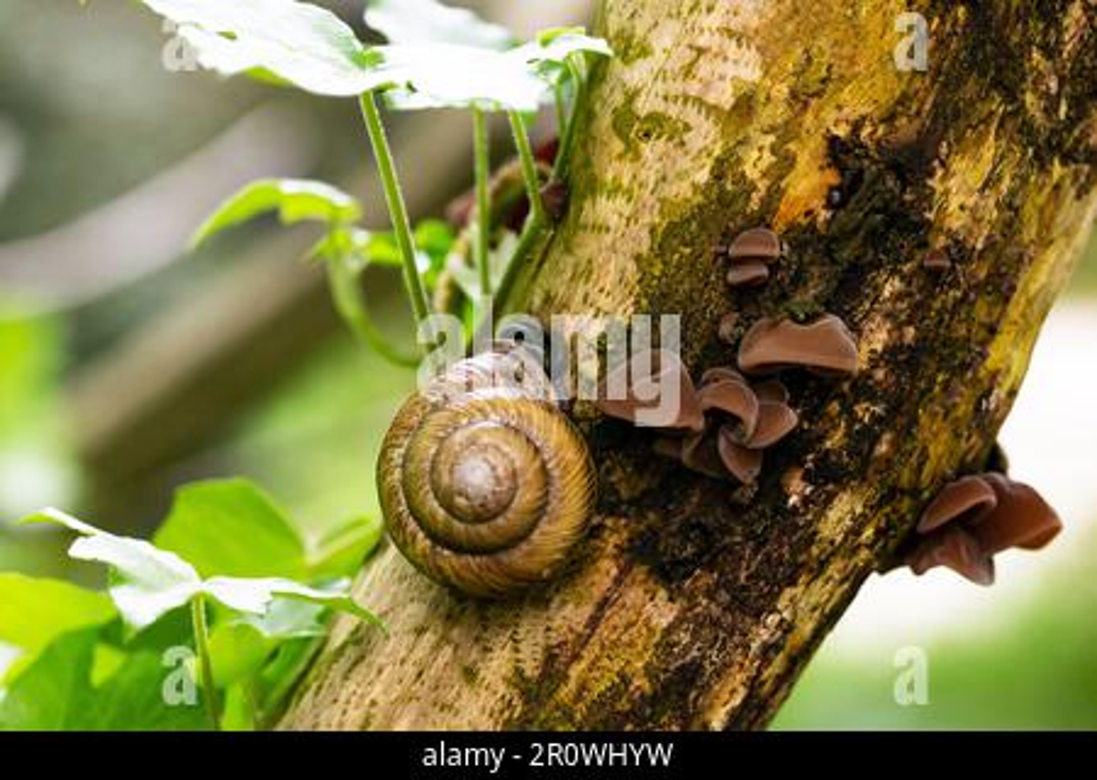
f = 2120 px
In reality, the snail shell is 3.4 cm wide.
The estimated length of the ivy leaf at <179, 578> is 5.6 cm.
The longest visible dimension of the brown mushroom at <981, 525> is 2.5 cm.
